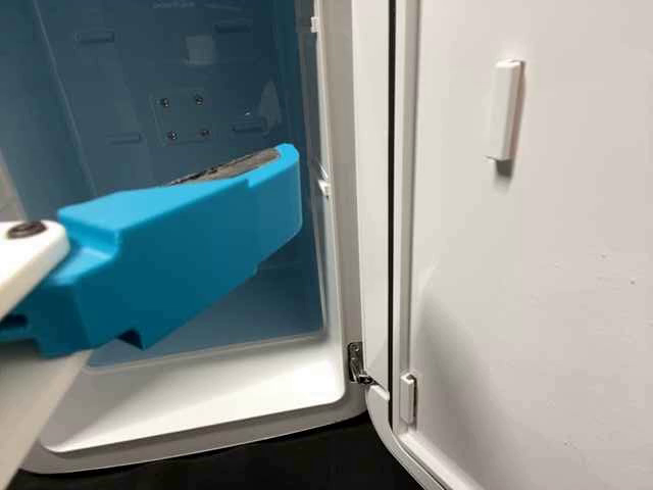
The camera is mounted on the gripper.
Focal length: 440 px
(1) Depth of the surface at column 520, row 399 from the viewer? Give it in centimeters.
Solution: 20.5 centimetres
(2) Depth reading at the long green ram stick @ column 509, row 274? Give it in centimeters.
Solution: This image doesn't seem to have a long green ram stick in it.
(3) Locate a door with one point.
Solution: column 520, row 265
